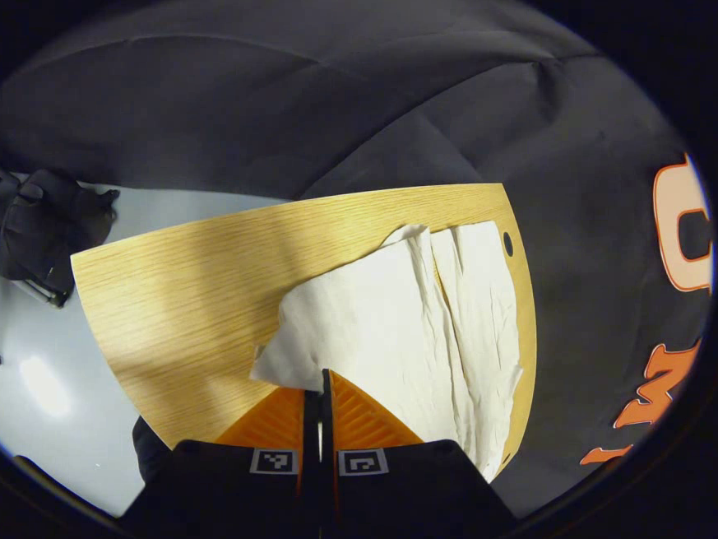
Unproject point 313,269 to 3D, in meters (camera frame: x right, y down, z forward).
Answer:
(-0.034, 0.000, 0.197)

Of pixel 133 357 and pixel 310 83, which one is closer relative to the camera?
pixel 133 357

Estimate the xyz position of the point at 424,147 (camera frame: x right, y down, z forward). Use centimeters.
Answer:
(16.9, -32.9, 56.1)

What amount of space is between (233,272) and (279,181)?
2.522ft

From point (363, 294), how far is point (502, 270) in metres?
0.34

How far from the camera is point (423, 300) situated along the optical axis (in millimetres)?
269

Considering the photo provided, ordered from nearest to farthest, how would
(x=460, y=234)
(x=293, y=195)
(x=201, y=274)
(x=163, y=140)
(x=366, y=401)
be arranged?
1. (x=366, y=401)
2. (x=201, y=274)
3. (x=460, y=234)
4. (x=163, y=140)
5. (x=293, y=195)

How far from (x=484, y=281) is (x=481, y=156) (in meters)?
0.40

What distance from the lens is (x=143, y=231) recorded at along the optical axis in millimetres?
664

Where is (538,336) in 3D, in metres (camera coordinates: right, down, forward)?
(0.547, 0.219, 0.632)

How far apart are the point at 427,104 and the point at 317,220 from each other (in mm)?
463

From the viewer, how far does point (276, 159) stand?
0.65m

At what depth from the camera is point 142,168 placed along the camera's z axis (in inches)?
20.41

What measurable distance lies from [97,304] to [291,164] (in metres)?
0.72

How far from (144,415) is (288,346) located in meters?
0.12

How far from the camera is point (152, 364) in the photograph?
11.3cm

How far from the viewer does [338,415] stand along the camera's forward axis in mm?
96

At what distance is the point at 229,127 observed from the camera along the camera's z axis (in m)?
0.46

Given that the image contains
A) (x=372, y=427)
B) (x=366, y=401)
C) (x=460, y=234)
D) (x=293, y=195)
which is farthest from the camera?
(x=293, y=195)

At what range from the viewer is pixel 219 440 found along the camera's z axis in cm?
6.7

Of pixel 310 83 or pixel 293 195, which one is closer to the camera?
pixel 310 83

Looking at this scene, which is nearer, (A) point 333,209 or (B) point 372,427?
(B) point 372,427

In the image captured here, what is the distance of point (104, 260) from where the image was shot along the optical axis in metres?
0.10
